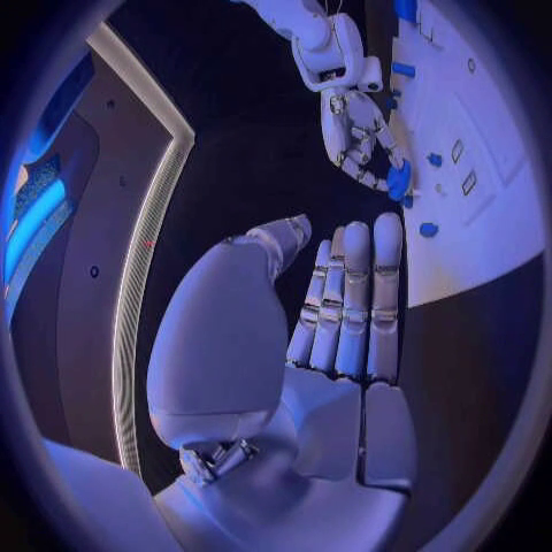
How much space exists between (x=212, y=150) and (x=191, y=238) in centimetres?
68.5

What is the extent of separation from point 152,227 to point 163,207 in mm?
191

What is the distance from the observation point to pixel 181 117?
1.14 m

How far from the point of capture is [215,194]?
1.00 metres

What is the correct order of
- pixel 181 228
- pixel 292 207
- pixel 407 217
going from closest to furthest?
1. pixel 407 217
2. pixel 292 207
3. pixel 181 228

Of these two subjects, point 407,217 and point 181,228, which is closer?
point 407,217

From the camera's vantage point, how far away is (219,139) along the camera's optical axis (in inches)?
44.46

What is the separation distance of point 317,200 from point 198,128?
1.60 metres

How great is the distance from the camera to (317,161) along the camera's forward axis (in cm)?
76.8

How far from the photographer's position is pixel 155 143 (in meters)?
1.01

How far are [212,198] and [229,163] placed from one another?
0.812 feet

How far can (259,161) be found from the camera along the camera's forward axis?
2.988 ft

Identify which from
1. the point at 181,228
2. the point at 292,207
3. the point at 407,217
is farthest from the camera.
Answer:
the point at 181,228

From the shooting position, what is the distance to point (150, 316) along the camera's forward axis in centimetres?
107.4

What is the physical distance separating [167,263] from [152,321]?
16.94 inches

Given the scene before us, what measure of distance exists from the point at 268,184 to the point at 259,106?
0.77m

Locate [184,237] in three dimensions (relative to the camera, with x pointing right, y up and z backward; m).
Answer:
(-0.717, 0.235, -1.046)

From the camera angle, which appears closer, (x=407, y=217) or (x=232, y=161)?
(x=407, y=217)

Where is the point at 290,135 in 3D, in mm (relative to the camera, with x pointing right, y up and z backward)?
(76, 741, -864)

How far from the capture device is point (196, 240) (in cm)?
99.0

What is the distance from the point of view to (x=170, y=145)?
1.15 metres

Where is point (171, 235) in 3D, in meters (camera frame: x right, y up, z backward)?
(-0.901, 0.276, -1.117)
